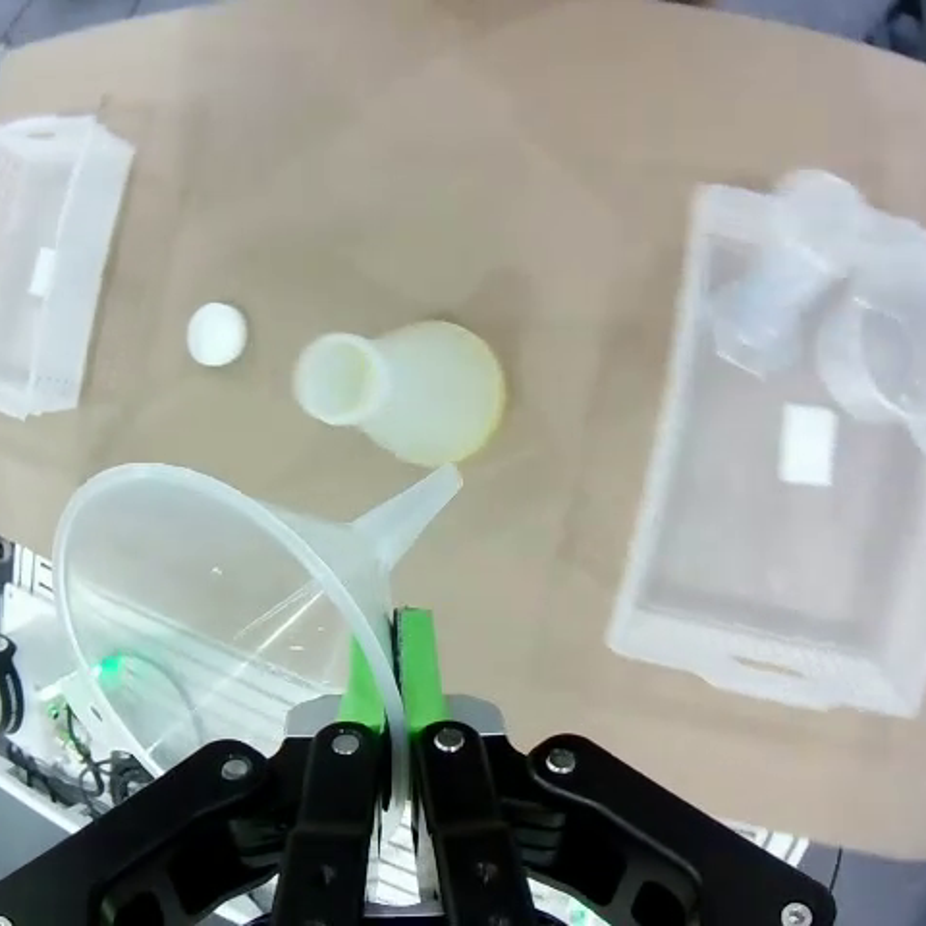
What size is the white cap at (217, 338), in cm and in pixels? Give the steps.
Actual size ≈ 5.4 cm
Endpoints: (217, 303), (217, 365)
Size in pixels = 365 − 303 = 62 px
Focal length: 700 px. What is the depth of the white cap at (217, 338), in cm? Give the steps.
Distance = focal length × actual size ÷ size in pixels = 700 × 5.4 ÷ 62 = 61.0 cm
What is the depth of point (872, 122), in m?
0.364
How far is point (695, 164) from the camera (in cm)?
42.5
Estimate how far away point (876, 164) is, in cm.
36.7
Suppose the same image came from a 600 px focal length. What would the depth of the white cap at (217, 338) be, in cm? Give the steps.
Distance = focal length × actual size ÷ size in pixels = 600 × 5.4 ÷ 62 = 52.3 cm
